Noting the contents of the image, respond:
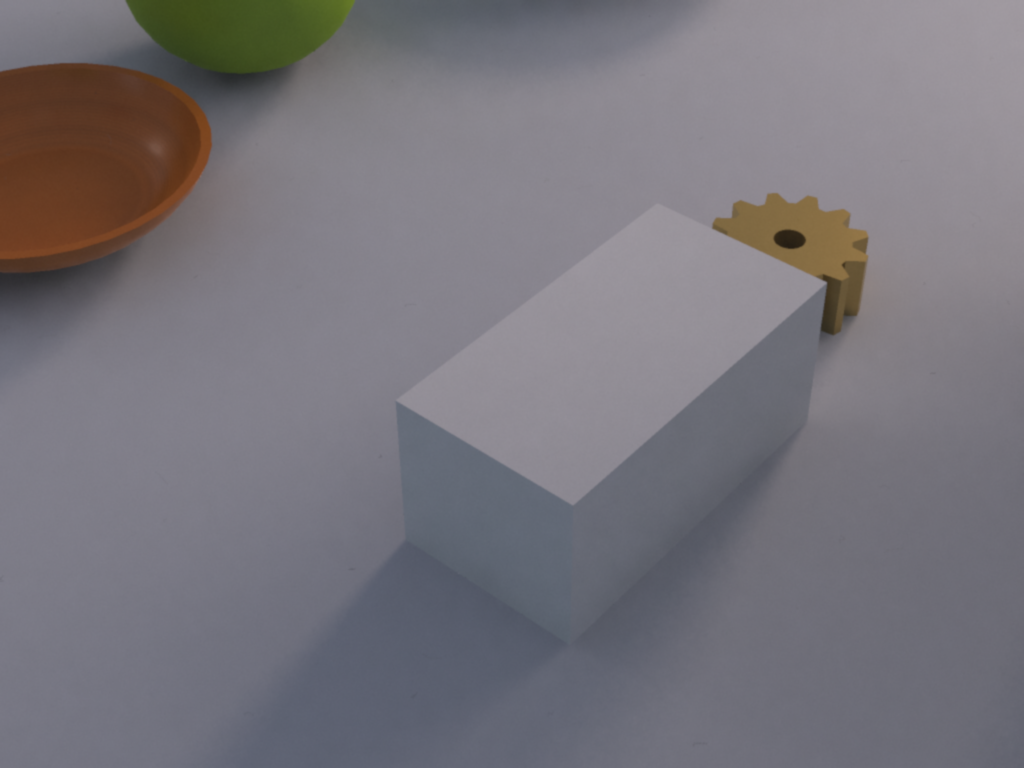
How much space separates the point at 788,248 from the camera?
1.487 feet

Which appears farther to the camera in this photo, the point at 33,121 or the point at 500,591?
the point at 33,121

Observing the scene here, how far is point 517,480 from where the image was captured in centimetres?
34.9

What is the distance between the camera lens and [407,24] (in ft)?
1.851

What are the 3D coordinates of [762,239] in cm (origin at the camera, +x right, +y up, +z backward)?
(6.5, 3.7, -44.6)

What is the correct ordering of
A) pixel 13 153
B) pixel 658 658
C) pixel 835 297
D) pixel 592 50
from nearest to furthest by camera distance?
1. pixel 658 658
2. pixel 835 297
3. pixel 13 153
4. pixel 592 50

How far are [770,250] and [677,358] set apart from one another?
0.081 m

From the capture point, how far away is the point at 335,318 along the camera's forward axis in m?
0.452

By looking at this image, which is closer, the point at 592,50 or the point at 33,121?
the point at 33,121

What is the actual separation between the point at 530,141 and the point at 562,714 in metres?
0.211

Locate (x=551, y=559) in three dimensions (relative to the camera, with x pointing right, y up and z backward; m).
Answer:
(0.008, -0.036, -0.356)

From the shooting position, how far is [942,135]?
0.513 meters

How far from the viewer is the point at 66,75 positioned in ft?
1.666

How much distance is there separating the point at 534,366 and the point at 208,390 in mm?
100

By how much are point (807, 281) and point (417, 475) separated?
0.100m

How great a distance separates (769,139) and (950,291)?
0.083m

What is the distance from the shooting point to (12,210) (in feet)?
1.582

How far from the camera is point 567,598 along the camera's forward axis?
1.182 feet

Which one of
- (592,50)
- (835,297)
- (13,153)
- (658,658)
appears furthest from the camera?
(592,50)

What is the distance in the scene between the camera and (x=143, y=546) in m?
0.392

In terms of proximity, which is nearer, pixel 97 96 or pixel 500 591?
pixel 500 591

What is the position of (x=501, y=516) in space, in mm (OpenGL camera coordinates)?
(-2, -28, -361)

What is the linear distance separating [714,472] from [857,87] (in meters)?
0.192
